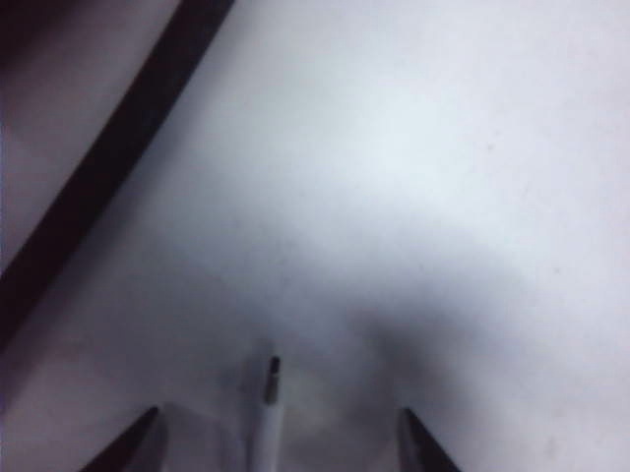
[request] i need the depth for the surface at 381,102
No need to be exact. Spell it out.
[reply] ten centimetres
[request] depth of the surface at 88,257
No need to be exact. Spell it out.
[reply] ten centimetres
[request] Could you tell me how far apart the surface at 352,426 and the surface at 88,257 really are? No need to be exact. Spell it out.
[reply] seven centimetres
